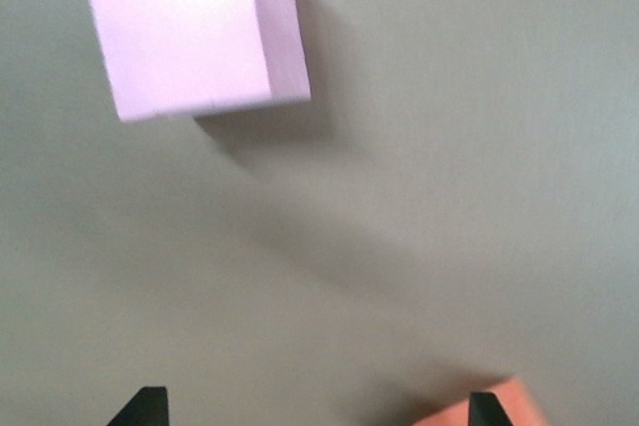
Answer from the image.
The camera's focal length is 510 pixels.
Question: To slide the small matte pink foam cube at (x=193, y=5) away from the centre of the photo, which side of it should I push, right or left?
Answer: Right.

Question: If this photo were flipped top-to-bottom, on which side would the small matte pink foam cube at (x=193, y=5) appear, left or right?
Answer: Left.

